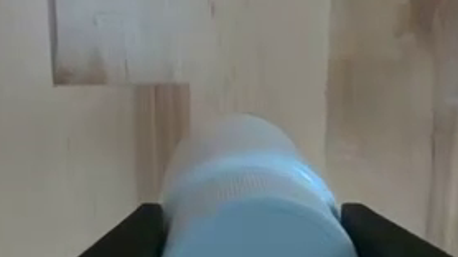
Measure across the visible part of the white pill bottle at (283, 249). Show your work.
Actual size ≈ 3.3 cm
Edge pixels: (163, 249), (355, 249)
Size in the image = 355 - 163 = 192 px
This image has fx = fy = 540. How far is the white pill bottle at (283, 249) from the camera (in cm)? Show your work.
Depth = focal length * actual size / size in the image = 540 * 3.3 / 192 = 9.3 cm
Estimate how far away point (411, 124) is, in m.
0.179
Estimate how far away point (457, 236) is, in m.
0.190
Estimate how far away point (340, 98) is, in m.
0.177
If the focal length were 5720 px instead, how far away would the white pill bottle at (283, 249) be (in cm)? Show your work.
Depth = focal length * actual size / size in the image = 5720 * 3.3 / 192 = 98.3 cm
